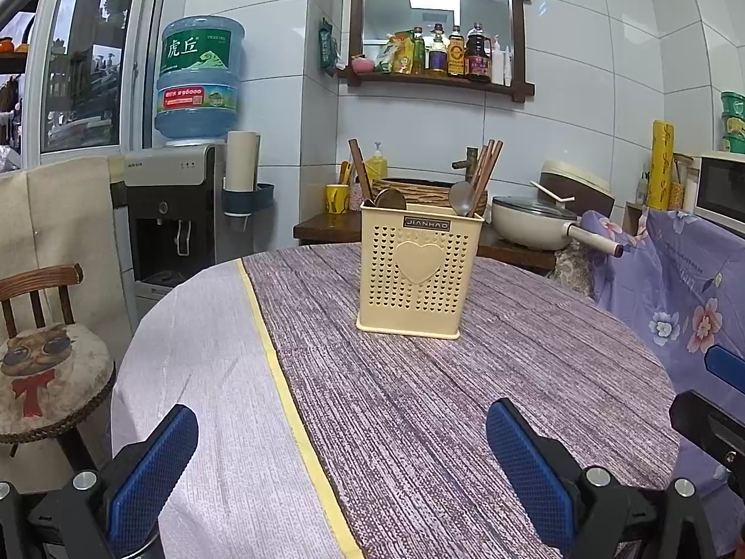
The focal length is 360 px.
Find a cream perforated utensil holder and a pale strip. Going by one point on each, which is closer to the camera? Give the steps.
Cream perforated utensil holder: at (416, 272), depth ~ 40.7 cm
Pale strip: at (201, 376), depth ~ 33.5 cm
Depths: 33.5 < 40.7
Closer: pale strip
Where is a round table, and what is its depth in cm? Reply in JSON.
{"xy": [456, 423], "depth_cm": 29.1}
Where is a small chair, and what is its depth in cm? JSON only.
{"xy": [44, 359], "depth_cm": 48.0}
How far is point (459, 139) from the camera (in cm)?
124.6
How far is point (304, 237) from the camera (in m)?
1.070
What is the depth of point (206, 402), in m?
0.298
